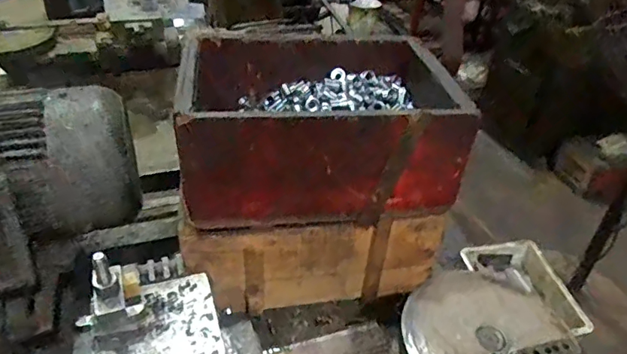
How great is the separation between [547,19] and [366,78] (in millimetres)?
1527

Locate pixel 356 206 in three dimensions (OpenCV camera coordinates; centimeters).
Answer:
(5.5, 3.8, 63.7)

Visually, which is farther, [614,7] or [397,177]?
[614,7]

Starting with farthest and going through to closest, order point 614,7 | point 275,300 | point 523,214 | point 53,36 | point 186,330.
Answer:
point 523,214, point 614,7, point 53,36, point 275,300, point 186,330

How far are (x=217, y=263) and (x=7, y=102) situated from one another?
32.2cm

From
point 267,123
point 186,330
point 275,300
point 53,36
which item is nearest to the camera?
point 186,330

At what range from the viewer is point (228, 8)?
121.7 centimetres

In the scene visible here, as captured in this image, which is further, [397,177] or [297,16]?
[297,16]

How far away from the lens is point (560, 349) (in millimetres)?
518

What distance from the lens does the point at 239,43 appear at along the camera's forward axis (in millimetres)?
713

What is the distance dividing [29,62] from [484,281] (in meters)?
1.116

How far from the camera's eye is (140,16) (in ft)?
3.776

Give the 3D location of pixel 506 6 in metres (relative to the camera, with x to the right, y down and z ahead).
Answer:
(1.006, -0.888, 2.588)

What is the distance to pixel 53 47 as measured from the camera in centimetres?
119.0

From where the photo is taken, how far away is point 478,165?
2.300m

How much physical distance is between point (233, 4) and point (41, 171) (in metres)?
0.769

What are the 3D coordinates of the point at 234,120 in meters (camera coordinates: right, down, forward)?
(-0.085, -0.060, 0.534)

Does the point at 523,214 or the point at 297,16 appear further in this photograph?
the point at 523,214

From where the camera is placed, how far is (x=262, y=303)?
69.9 cm

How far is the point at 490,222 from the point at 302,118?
1941 millimetres

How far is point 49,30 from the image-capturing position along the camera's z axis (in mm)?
1178

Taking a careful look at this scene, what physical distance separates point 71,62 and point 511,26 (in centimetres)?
217.3

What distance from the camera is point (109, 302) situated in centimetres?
44.1
